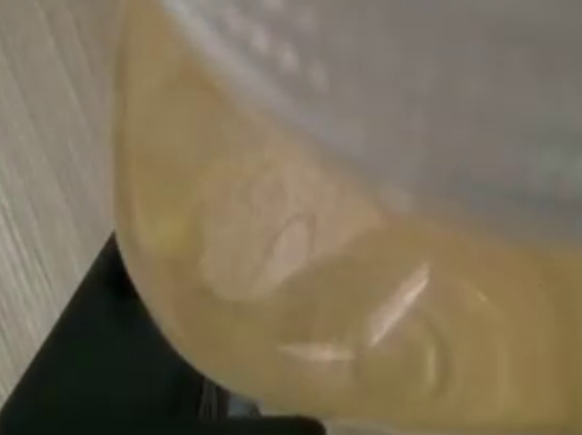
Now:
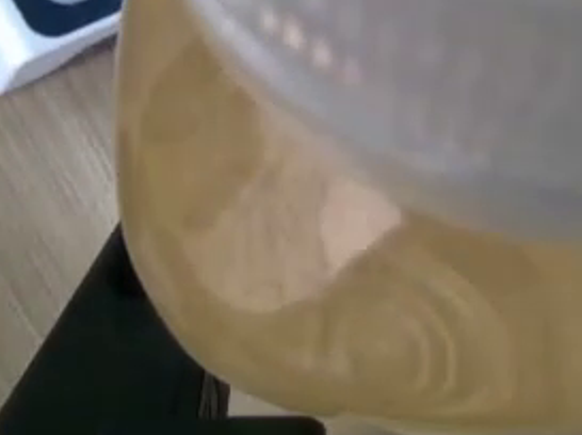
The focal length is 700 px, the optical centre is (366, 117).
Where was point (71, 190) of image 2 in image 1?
out of view
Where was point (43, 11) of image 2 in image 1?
out of view
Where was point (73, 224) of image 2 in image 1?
out of view
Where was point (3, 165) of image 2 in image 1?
out of view
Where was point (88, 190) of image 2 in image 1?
out of view
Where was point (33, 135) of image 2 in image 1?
out of view
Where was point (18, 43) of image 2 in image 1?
out of view
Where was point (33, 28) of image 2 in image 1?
out of view
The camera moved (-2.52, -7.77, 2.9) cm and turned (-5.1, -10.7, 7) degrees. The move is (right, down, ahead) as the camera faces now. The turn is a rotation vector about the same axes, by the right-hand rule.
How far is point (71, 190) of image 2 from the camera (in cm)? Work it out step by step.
In image 1: out of view, so can't triangulate
Depth ≈ 33.0 cm
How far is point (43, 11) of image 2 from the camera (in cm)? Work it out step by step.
In image 1: out of view, so can't triangulate
Depth ≈ 28.8 cm
